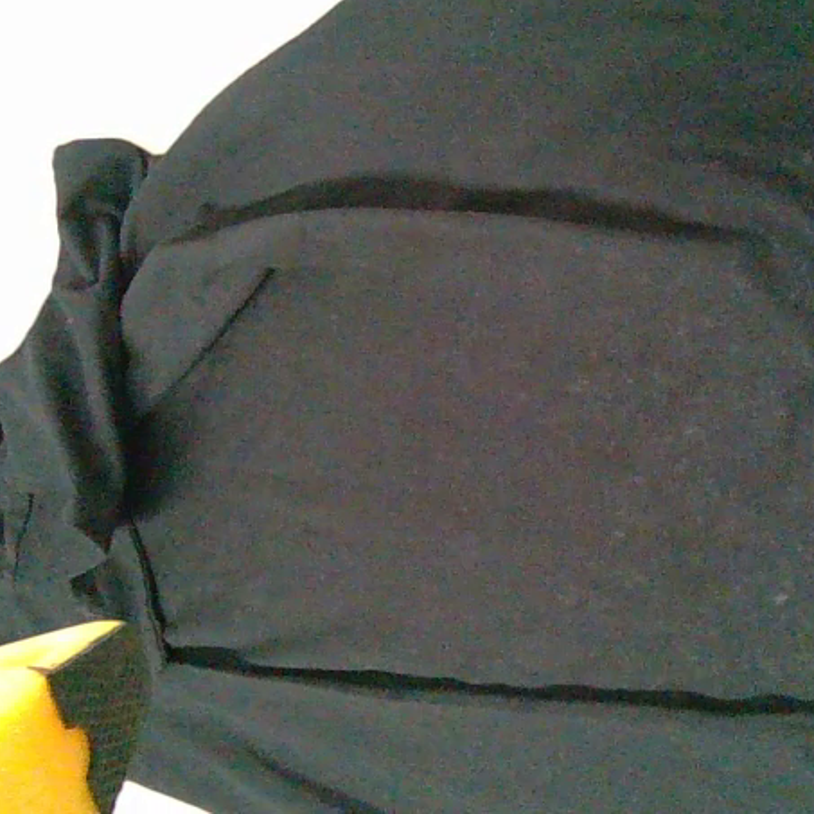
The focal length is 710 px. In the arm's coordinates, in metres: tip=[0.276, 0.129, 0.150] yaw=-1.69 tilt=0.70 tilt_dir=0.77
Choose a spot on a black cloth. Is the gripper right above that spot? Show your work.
Black cloth: at (570, 342)
Going straight down, the gripper lands at: (744, 495)
Error right in the picture ≈ -0.056 m
Error up in the picture ≈ 0.047 m
Picture right, in the arm's axes = (cos(yaw), sin(yaw)) = (cos(-1.69), sin(-1.69)) = (-0.119, -0.993)
Picture up, in the arm's axes = (-sin(yaw), cos(yaw)) = (0.993, -0.119)
Move = error right × picture right + error up × picture up = -0.056 × (-0.119, -0.993) + 0.047 × (0.993, -0.119) = (0.053, 0.050) m
Target = tip + move = (0.276, 0.129) + (0.053, 0.050) = (0.329, 0.179) m
Length of the move = √(0.053² + 0.050²) = 0.073 m
Lined up (within 0.02 m)? 0.073 ≥ 0.02, so no
